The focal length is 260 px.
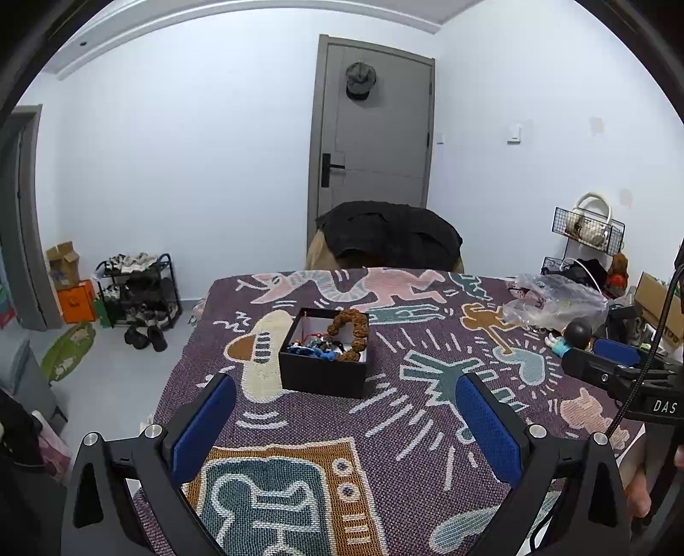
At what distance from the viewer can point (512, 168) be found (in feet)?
3.248

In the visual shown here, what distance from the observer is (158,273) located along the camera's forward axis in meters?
1.461

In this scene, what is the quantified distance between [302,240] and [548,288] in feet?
5.185

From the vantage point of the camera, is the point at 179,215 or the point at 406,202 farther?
the point at 406,202

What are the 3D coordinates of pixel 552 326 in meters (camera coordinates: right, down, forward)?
(0.428, 0.059, 0.412)

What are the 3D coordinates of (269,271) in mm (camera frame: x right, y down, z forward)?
(-543, -190, 1860)

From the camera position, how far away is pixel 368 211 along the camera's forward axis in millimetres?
828

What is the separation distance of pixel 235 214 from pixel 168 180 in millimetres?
571

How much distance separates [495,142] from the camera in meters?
1.054

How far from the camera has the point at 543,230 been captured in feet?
2.876

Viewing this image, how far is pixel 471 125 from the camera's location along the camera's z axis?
1206 millimetres

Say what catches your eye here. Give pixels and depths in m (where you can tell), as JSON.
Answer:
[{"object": "brown beaded bracelet", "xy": [349, 329]}, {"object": "black jacket", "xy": [391, 233], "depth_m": 0.825}, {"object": "small black box", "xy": [323, 377], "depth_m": 0.302}, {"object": "patterned tablecloth", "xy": [410, 427], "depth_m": 0.272}, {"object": "shoe rack", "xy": [137, 291], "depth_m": 1.442}]

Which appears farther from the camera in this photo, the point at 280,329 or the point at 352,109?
the point at 352,109

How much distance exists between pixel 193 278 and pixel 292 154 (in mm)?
1134

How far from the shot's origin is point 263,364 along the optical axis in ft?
1.174

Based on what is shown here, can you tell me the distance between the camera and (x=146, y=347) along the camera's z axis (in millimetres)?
1382

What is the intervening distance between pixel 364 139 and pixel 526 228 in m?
1.194

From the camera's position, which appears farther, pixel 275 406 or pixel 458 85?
pixel 458 85
